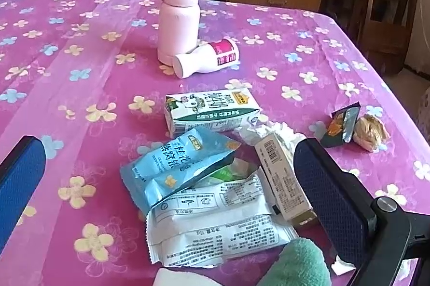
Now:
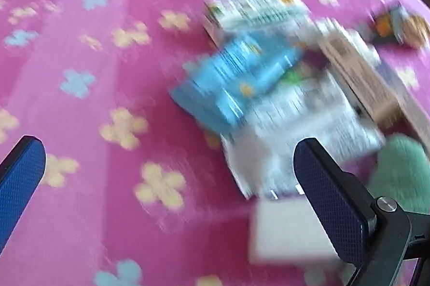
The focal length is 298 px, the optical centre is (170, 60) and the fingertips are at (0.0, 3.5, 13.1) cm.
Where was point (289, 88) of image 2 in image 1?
[216, 182]
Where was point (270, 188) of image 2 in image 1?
[176, 262]
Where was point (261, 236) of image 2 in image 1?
out of view
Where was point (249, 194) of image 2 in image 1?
[157, 264]
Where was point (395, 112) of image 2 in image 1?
[307, 214]
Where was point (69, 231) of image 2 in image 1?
[21, 258]
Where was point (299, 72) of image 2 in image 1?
[233, 168]
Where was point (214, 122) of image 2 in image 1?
[141, 202]
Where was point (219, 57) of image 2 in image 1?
[160, 147]
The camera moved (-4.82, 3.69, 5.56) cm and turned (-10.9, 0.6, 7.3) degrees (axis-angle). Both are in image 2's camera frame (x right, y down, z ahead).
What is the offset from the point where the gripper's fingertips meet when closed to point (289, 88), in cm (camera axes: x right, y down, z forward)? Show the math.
Same point in image 1: (216, 182)
Lens distortion: large, but it has little effect on this depth
Without the rotation = (216, 182) rotated by (10.9, -0.6, -7.3) degrees = (221, 114)
Parallax in x = 221 − 289 = -68 px
Pixels from centre = 221 − 170 = 51 px
Depth = (focal length × move right − pixels from centre × move ahead) / parallax = (298 × (-4.82) − 51 × 5.56) / (-68) = (-1436.36 − 283.56) / (-68) = -1719.92 / (-68) = 25.3 cm
Right of the camera ≈ 10.7 cm
Down from the camera ≈ 2.5 cm
Offset = (right, down, depth) − fingertips = (10.7, 2.5, 25.3) − (0.0, 3.5, 13.1) = (10.7, -1.0, 12.2) cm
Is that point where the fingertips would close? no
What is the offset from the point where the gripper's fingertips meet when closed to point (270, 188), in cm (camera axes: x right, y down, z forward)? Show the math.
Same point in image 1: (176, 262)
Lens distortion: too large to triangulate
Depth ≈ 18.5 cm
Right of the camera ≈ 7.0 cm
Down from the camera ≈ 8.9 cm
Offset = (right, down, depth) − fingertips = (7.0, 8.9, 18.5) − (0.0, 3.5, 13.1) = (7.0, 5.4, 5.4) cm
Is that point where the fingertips would close? no
